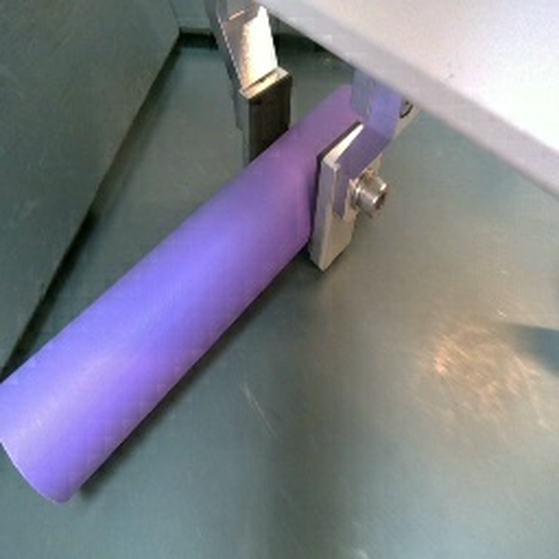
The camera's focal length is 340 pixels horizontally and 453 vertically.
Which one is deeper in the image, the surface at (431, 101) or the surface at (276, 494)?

It would be the surface at (276, 494).

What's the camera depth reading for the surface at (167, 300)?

Estimated at 4.5 in.

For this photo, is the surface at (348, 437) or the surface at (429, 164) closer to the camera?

It's the surface at (348, 437).

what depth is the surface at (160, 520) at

4.2 in.

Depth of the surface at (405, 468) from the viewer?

4.3 in from the camera.

